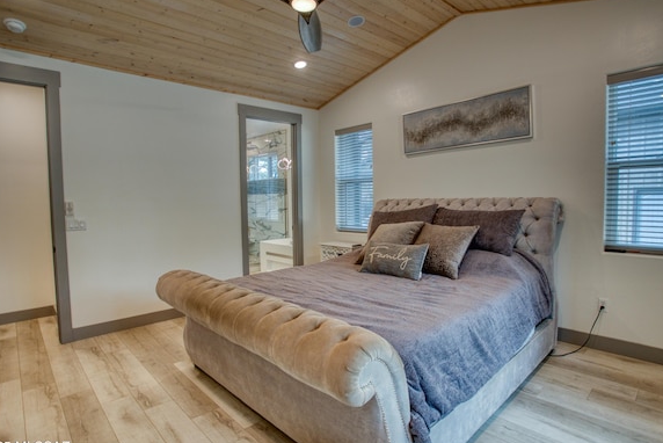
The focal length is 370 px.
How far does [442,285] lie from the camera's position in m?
2.43

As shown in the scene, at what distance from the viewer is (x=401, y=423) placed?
141cm

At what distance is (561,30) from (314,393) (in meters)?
3.34

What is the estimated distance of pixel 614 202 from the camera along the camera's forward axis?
281cm

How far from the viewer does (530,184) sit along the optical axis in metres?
3.21

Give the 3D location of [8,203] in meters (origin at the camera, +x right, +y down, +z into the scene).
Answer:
(-3.43, -0.19, 3.98)

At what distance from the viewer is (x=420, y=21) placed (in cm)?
361

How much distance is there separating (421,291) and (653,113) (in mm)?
2192

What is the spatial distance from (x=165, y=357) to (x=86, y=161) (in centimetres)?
194

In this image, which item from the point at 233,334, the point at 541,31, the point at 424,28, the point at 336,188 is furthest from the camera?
the point at 336,188

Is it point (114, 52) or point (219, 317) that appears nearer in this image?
point (219, 317)

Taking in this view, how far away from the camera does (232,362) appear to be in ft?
7.28

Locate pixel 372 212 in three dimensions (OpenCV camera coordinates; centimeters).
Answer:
(48, -10, 421)

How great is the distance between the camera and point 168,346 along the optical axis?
327 centimetres

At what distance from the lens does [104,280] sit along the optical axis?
3579 millimetres

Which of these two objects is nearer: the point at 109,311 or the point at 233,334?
the point at 233,334

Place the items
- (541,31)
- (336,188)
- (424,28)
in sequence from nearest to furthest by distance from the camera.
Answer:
(541,31)
(424,28)
(336,188)

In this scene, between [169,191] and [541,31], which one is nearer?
[541,31]

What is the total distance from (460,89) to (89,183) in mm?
3675

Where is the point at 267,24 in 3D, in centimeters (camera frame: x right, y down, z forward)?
(-58, -176, 331)

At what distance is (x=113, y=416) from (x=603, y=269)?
360 cm

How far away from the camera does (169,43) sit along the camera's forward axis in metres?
3.33

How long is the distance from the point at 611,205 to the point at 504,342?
5.38 ft
